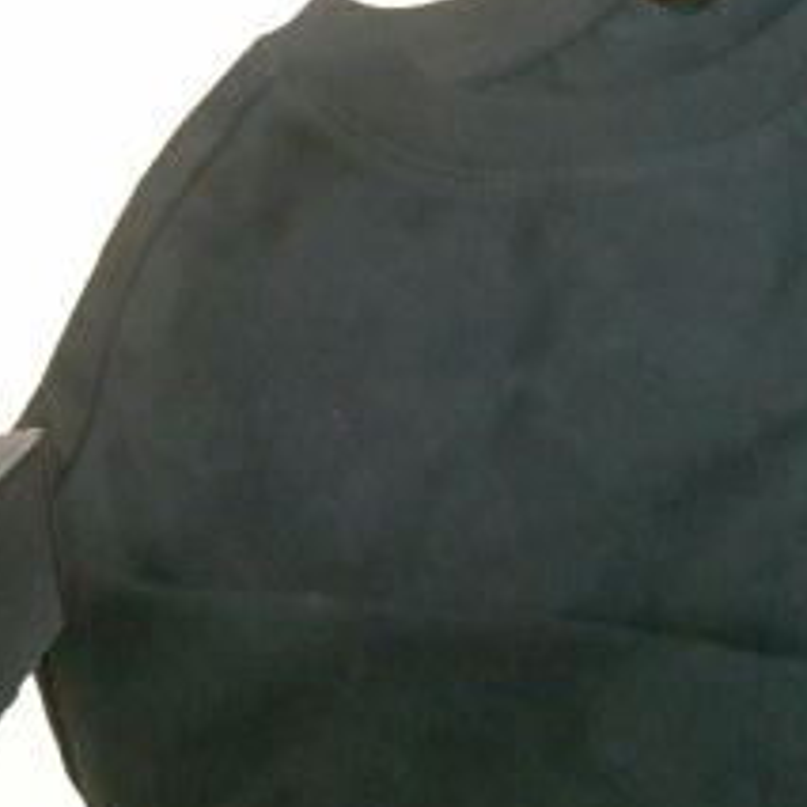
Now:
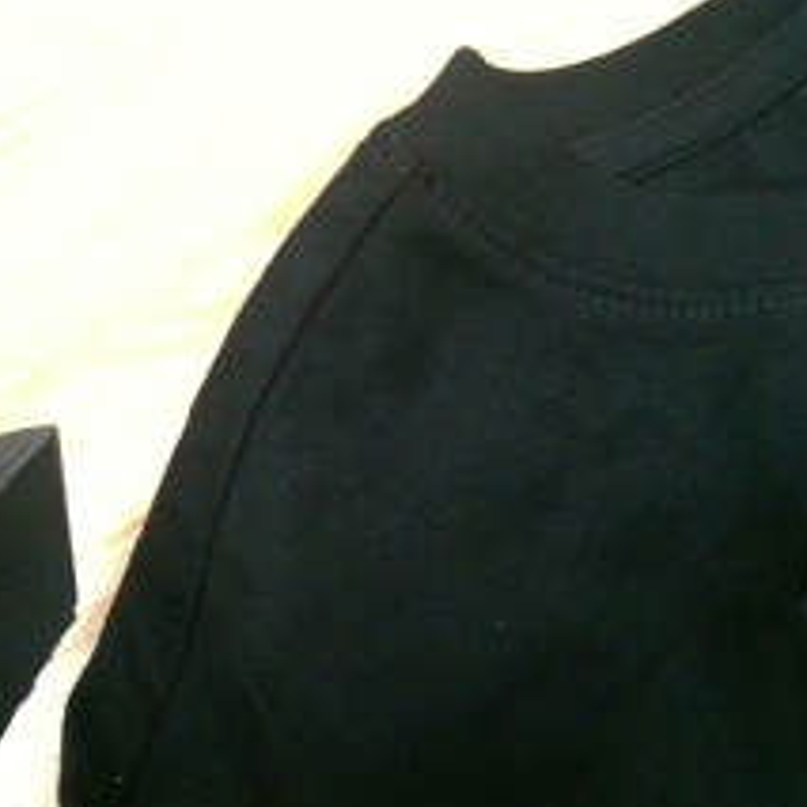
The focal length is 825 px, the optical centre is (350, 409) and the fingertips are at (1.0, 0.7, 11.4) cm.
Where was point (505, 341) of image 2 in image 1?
[352, 206]
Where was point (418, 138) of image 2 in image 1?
[288, 48]
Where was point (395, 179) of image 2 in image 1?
[267, 77]
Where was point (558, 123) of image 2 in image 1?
[405, 44]
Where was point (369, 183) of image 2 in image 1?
[248, 80]
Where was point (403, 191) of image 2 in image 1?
[272, 85]
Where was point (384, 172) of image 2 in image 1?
[259, 72]
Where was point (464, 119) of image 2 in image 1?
[326, 37]
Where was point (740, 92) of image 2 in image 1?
[554, 26]
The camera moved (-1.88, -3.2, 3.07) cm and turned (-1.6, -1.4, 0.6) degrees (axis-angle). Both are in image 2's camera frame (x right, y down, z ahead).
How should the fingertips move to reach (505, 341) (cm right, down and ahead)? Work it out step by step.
In image 1: (352, 206)
Lens distortion: small
With the camera's turn undone = (352, 206) rotated by (1.6, 1.4, -0.6) degrees = (370, 181)
Parallax in y = 181 - 341 = -160 px
Pixels from centre = 181 - 409 = -228 px
Depth = (focal length × move down - pixels from centre × move ahead) / parallax = (825 × (-3.2) - (-228) × 3.07) / (-160) = (-2640 - (-699.96)) / (-160) = -1940.04 / (-160) = 12.1 cm
Right of the camera = (x - centre x) × depth / focal length = (505 - 350) × 12.1 / 825 = 2.3 cm
Down from the camera = (y - centre y) × depth / focal length = (341 - 409) × 12.1 / 825 = -1.0 cm
Offset = (right, down, depth) - fingertips = (2.3, -1.0, 12.1) - (1.0, 0.7, 11.4) = (1.3, -1.7, 0.7) cm
Between the fingers? maybe
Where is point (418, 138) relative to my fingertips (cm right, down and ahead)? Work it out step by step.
In image 1: (288, 48)
Lens distortion: small
With the camera's turn undone = (288, 48) rotated by (1.6, 1.4, -0.6) degrees = (304, 21)
Parallax in y = 21 - 138 = -117 px
Pixels from centre = 21 - 409 = -388 px
Depth = (focal length × move down - pixels from centre × move ahead) / parallax = (825 × (-3.2) - (-388) × 3.07) / (-117) = (-2640 - (-1191.16)) / (-117) = -1448.84 / (-117) = 12.4 cm
Right of the camera = (x - centre x) × depth / focal length = (418 - 350) × 12.4 / 825 = 1.0 cm
Down from the camera = (y - centre y) × depth / focal length = (138 - 409) × 12.4 / 825 = -4.1 cm
Offset = (right, down, depth) - fingertips = (1.0, -4.1, 12.4) - (1.0, 0.7, 11.4) = (0.0, -4.8, 1.0) cm
Between the fingers? no
